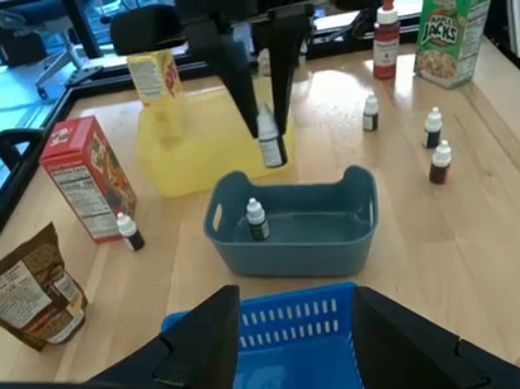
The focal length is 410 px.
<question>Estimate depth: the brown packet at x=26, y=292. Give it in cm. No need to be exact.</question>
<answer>The brown packet at x=26, y=292 sits about 34 cm away.</answer>
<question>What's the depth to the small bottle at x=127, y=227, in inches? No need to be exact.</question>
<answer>Roughly 17 in.</answer>
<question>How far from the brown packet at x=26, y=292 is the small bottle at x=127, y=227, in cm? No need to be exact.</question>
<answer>Just about 12 cm.</answer>
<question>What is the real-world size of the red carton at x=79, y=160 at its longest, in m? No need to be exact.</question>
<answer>0.13 m.</answer>
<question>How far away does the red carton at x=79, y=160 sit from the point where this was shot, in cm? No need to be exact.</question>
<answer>Depth: 39 cm.</answer>
